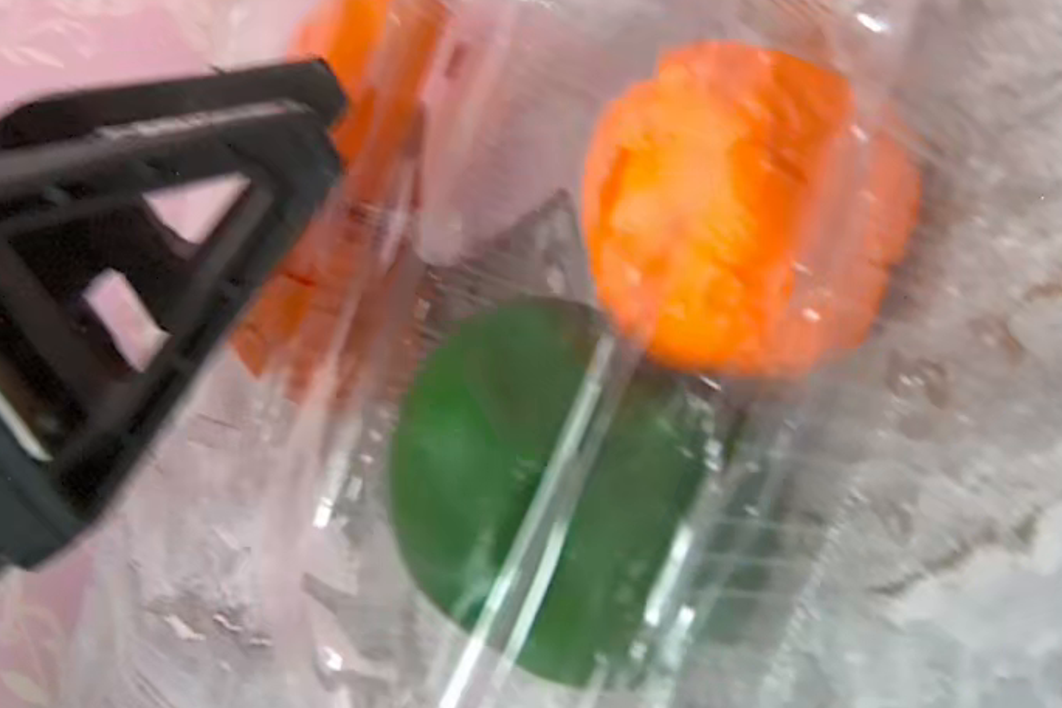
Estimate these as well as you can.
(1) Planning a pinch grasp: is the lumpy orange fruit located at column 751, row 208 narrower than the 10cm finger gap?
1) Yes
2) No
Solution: 1)
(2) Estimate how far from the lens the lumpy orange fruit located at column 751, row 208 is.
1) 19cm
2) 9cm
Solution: 1)
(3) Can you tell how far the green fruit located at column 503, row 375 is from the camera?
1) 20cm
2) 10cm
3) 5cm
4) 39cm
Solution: 1)
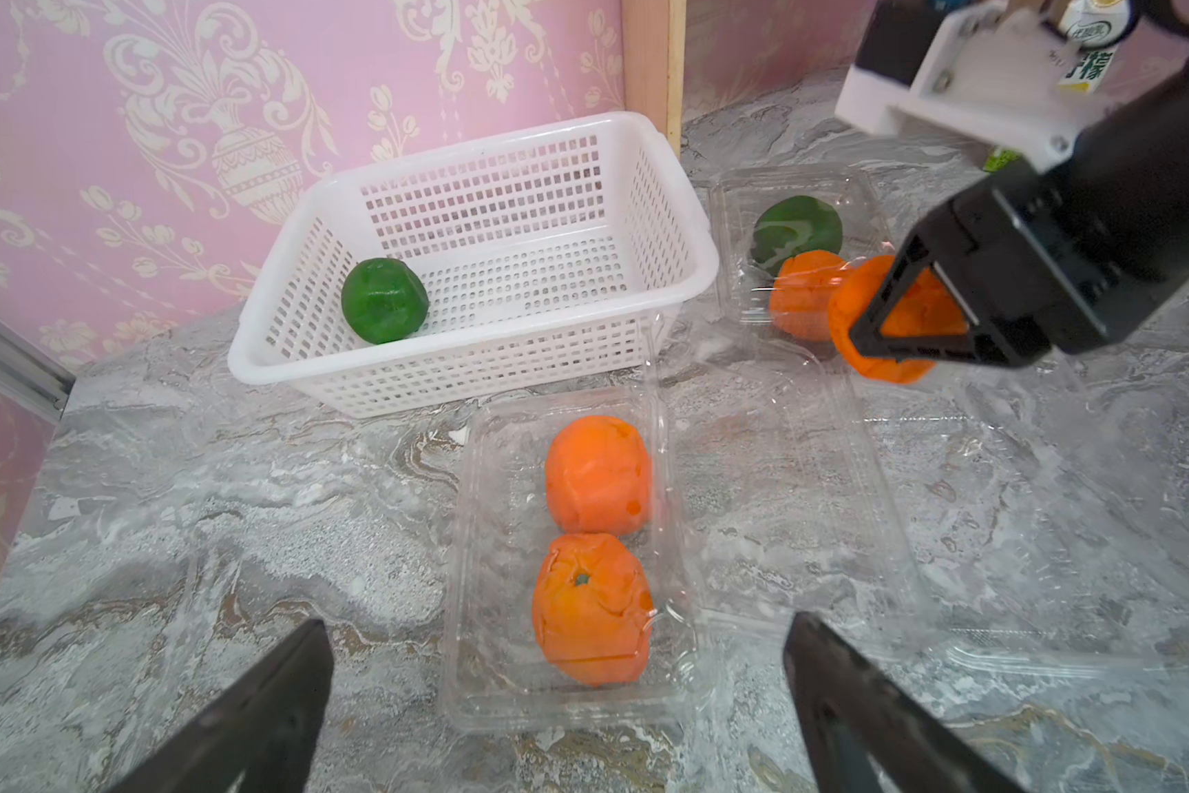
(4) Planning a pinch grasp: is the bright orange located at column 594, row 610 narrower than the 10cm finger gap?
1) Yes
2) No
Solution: 1)
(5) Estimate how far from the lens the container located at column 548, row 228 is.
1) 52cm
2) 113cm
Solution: 1)
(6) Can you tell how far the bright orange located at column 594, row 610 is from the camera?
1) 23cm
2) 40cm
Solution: 1)
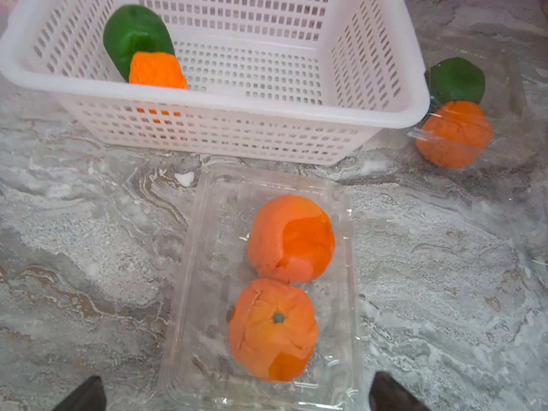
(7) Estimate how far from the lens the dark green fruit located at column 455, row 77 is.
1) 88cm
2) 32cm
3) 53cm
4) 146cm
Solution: 2)
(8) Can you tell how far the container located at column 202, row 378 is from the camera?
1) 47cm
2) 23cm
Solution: 2)
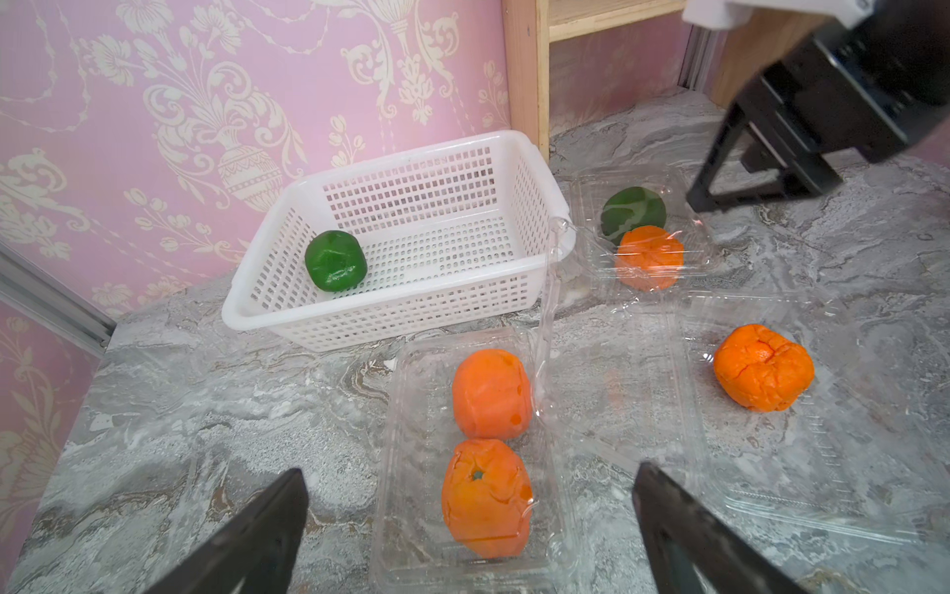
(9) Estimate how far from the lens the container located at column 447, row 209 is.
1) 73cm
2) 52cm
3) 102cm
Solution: 2)
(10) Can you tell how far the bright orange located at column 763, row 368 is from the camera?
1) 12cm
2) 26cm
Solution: 2)
